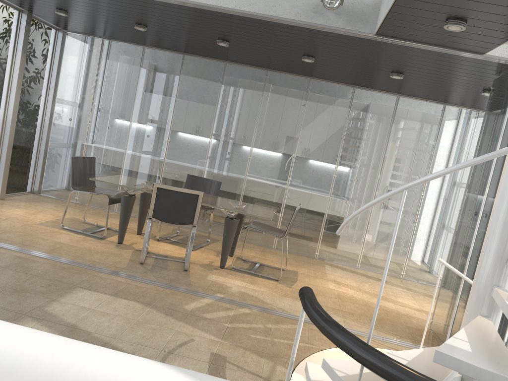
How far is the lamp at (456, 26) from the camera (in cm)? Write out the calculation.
Edges: (444, 24), (466, 27)
Physical size ≈ 15.6 cm
Size in the image = √((466 - 444)² + (27 - 24)²) = 22 px
Focal length ≈ 440 px
Distance from the camera = focal length × physical size / size in the image = 440 × 15.6 / 22 = 312.0 cm
